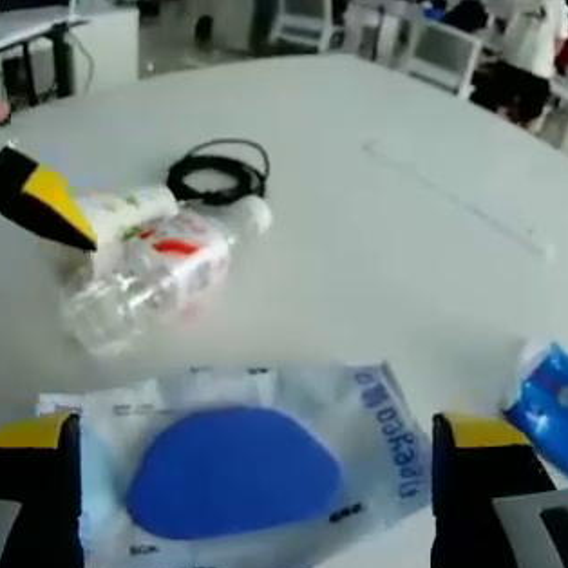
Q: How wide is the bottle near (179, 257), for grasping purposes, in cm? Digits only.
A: 5.9
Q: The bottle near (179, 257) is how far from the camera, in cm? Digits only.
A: 24.4
